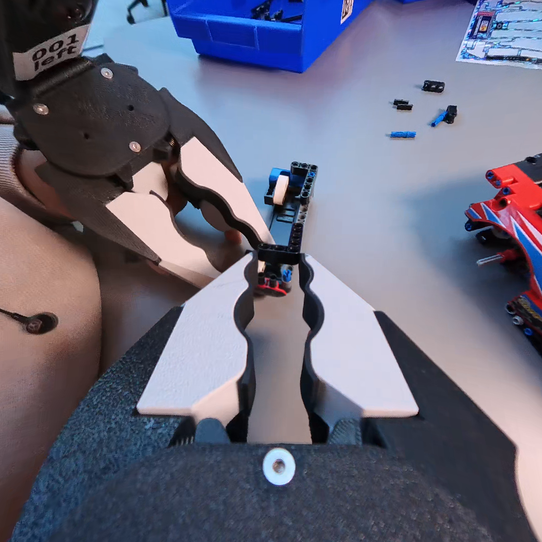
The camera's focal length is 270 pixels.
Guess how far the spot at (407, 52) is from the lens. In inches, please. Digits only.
14.2
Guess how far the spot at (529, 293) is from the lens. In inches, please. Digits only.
6.1
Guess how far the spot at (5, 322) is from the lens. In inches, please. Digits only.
5.8
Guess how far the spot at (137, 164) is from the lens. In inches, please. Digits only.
6.4
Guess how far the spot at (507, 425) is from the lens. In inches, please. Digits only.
5.5
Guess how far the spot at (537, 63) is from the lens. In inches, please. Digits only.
12.3
